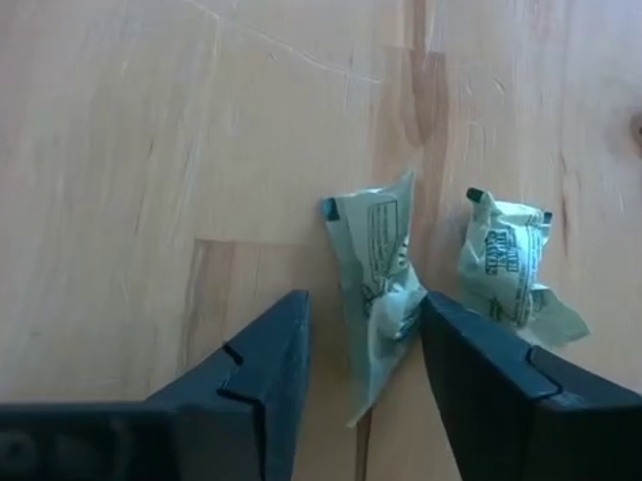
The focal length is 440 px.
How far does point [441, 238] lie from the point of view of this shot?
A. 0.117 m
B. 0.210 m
A. 0.117 m
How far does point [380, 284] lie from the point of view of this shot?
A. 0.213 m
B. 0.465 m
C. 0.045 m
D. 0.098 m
D. 0.098 m
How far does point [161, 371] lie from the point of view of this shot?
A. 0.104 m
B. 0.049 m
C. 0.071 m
A. 0.104 m
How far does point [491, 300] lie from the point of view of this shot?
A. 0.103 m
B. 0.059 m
A. 0.103 m
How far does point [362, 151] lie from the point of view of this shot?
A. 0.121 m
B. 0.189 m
A. 0.121 m
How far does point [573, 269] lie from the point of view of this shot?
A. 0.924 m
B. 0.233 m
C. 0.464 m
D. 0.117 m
D. 0.117 m
